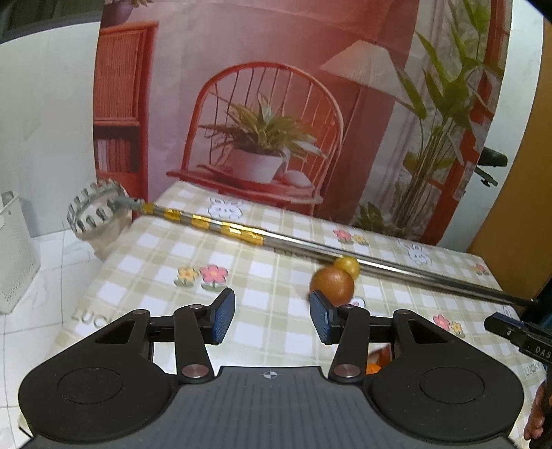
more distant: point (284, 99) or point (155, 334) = point (284, 99)
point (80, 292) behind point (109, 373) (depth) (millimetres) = 739
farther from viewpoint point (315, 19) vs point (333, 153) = point (333, 153)
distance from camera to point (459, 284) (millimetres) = 435
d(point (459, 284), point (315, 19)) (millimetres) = 693
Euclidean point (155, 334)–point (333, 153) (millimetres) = 675
